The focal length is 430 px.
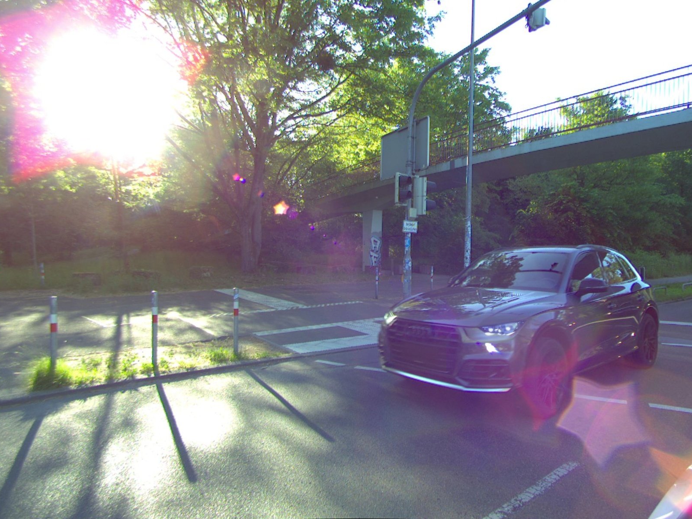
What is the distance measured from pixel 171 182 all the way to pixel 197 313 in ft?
47.9

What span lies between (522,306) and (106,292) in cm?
1283

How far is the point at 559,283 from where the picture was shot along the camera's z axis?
15.6 ft

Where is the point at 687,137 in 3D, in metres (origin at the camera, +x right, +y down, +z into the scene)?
(11.48, -3.94, 14.08)

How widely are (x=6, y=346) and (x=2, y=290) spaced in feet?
28.7

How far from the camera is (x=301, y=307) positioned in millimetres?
10834

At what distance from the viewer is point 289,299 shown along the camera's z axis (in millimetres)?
12419

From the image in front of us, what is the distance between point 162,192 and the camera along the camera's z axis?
21984 mm

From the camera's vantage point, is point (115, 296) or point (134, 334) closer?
point (134, 334)

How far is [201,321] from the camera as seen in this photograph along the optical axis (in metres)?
8.87

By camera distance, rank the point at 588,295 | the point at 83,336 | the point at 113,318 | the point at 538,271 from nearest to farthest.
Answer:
the point at 588,295
the point at 538,271
the point at 83,336
the point at 113,318

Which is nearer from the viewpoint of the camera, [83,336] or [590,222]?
[83,336]

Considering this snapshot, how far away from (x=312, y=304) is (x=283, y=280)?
19.9 feet

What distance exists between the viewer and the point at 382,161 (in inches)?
392

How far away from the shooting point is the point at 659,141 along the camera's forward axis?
1443 centimetres

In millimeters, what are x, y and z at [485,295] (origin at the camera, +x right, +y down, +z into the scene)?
(1479, 363, 4489)

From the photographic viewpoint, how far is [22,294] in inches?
505

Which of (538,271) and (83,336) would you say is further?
(83,336)

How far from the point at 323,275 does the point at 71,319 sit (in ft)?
38.1

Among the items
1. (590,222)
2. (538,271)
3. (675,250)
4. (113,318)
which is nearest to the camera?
(538,271)

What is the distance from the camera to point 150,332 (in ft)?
25.7

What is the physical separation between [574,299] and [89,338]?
726cm

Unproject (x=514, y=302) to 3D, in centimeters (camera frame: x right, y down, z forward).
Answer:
(163, 40, 411)
